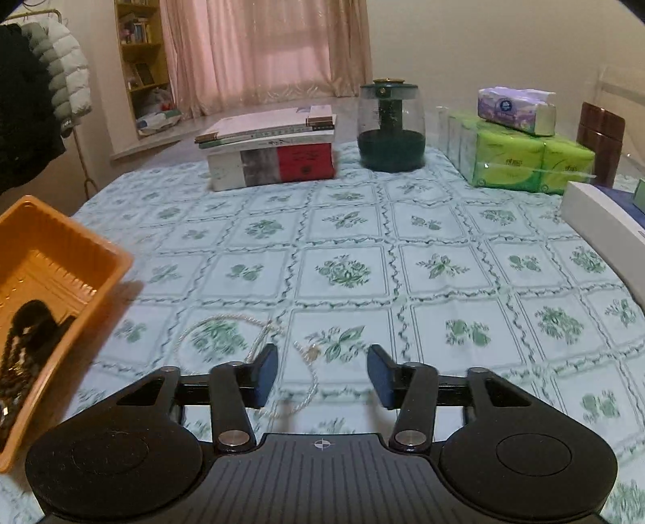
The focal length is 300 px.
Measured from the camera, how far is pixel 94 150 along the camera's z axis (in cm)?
120.9

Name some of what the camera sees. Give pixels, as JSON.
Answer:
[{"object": "tray", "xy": [61, 226]}, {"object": "white box", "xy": [601, 218]}, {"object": "dark glass jar", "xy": [391, 129]}, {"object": "thin pearl necklace", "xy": [226, 323]}, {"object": "brown flask", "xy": [601, 141]}]

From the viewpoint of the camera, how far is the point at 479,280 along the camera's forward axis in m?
0.254

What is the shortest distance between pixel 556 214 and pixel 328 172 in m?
0.371

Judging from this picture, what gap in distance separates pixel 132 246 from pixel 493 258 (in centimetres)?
46.7

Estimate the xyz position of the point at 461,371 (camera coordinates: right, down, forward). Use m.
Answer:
(0.096, 0.064, 0.186)

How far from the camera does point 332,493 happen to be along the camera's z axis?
4.2cm

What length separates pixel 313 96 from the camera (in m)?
1.762

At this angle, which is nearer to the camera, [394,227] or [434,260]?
[434,260]

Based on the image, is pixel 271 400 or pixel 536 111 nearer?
pixel 271 400

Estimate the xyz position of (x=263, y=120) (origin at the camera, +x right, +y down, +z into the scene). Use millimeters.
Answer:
(-107, -285, 483)

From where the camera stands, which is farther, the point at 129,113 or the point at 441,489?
the point at 129,113

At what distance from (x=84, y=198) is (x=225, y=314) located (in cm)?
167.0

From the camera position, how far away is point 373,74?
1.060 metres

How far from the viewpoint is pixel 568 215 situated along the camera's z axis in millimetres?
304

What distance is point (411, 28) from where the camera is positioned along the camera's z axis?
89.5cm

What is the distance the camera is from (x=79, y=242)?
0.261 meters

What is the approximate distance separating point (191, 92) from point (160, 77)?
37.0 cm
